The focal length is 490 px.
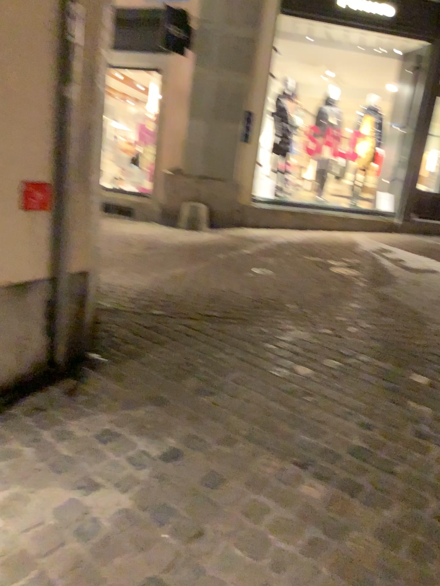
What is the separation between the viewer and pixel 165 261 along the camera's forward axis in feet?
15.2

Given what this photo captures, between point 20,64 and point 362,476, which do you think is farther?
point 20,64

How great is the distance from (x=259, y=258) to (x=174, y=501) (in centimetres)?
356

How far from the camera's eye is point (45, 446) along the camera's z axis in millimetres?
1796

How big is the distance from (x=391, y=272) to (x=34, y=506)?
4.06 metres

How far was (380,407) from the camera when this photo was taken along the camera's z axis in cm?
220

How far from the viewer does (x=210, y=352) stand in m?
2.60

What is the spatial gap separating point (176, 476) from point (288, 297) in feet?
7.07

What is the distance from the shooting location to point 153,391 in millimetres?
2201

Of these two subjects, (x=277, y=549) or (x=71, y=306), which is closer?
(x=277, y=549)

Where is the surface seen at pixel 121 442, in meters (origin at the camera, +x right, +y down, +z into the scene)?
(-0.37, 0.59, 1.86)

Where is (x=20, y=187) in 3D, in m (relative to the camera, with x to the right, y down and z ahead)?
(-0.83, -0.42, 2.04)

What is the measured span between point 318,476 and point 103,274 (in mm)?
2654

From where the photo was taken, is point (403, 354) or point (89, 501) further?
point (403, 354)

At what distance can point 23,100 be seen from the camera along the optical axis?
1942mm

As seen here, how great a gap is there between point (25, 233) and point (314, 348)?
1627mm

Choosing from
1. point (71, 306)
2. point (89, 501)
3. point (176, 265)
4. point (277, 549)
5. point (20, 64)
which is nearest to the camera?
point (277, 549)

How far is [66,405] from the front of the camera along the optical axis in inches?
81.0

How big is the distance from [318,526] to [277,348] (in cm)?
125

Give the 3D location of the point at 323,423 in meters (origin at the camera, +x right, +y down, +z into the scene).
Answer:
(0.44, 0.58, 2.05)

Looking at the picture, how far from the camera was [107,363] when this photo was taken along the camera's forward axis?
240 centimetres

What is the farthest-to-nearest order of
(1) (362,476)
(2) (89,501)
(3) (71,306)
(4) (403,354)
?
(4) (403,354) > (3) (71,306) > (1) (362,476) > (2) (89,501)

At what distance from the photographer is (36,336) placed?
2297 millimetres
